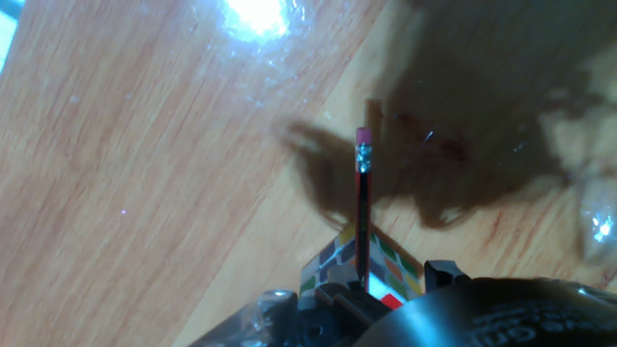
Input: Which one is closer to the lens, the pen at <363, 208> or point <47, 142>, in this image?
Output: pen at <363, 208>
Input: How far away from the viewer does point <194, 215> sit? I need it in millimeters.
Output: 280
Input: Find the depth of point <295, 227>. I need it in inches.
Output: 11.2
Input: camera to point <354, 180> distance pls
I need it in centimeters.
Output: 27.0
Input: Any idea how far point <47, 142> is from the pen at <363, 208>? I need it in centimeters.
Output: 19.2
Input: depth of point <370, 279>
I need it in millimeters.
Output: 233
